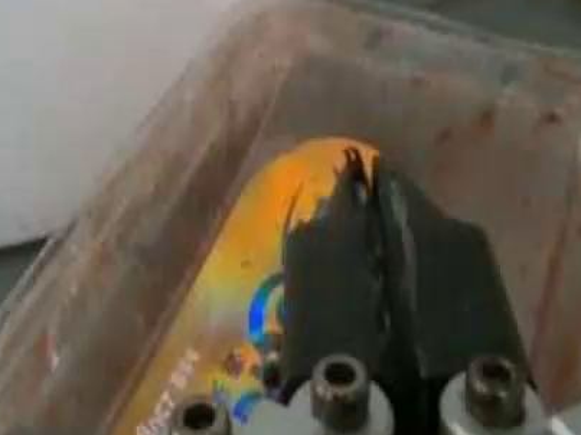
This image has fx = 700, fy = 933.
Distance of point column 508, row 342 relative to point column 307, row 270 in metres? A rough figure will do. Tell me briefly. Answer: Around 0.03 metres.
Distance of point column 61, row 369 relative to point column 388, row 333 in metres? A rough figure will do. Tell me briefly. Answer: Around 0.09 metres.
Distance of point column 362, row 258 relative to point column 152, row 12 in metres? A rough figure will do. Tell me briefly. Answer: Around 0.06 metres.
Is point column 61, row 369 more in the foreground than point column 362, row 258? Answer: Nope.
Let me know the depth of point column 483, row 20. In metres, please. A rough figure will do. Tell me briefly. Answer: Roughly 0.20 metres.
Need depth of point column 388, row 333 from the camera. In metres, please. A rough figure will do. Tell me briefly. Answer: Estimated at 0.10 metres.
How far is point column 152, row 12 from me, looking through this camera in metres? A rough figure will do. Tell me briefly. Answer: 0.14 metres, roughly.
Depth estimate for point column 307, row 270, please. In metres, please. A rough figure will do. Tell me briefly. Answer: Close to 0.11 metres.
